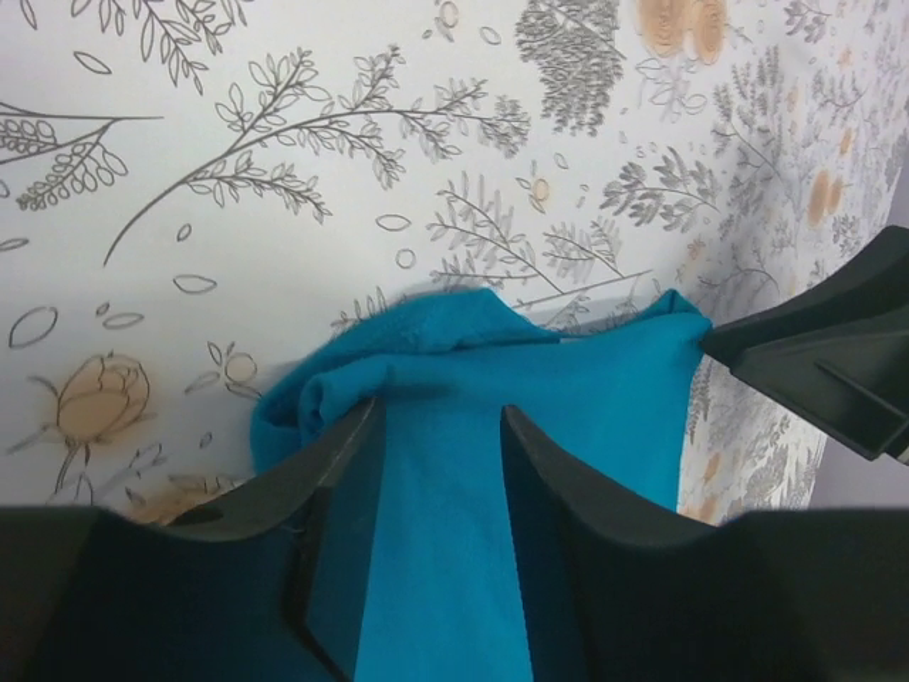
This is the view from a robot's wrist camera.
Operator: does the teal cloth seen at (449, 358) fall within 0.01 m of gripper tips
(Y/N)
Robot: N
